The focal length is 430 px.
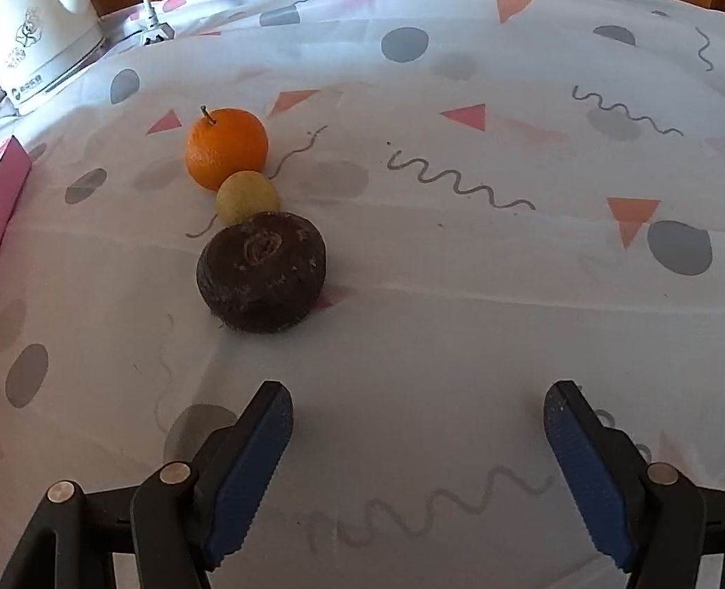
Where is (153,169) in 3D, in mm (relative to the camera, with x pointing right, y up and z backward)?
(-117, 66, -209)

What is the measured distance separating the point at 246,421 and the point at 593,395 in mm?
98

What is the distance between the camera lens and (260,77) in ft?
0.82

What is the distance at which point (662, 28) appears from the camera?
18.6 centimetres

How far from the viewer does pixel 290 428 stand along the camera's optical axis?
117mm

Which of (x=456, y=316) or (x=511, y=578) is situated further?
(x=456, y=316)

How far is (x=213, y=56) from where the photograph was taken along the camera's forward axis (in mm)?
260

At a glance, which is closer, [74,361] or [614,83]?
[74,361]

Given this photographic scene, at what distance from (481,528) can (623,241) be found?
0.382 feet

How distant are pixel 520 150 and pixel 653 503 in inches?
6.35

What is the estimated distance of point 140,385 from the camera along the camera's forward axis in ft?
0.45

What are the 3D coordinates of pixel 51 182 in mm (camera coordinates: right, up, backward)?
(-215, 70, -227)

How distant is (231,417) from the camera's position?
0.13 m

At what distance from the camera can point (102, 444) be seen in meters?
0.12

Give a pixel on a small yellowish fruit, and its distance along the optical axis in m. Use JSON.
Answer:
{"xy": [248, 202], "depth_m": 0.158}

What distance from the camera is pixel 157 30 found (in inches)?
12.02

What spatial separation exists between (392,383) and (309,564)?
0.06m

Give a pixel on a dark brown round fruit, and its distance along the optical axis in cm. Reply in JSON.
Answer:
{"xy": [260, 268], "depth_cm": 13.2}

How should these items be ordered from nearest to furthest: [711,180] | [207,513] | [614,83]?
[207,513], [711,180], [614,83]
